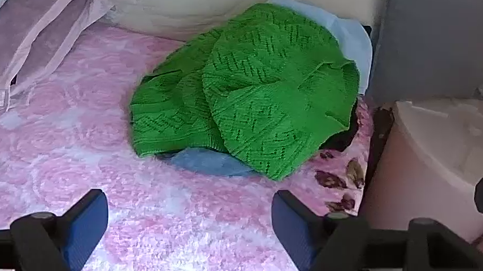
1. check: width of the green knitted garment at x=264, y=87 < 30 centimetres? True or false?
false
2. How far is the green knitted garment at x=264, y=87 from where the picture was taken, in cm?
Maybe 64 centimetres.
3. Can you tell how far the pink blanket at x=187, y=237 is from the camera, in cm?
Somewhere near 59 centimetres.
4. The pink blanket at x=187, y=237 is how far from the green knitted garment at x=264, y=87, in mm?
About 272 millimetres, straight-line.
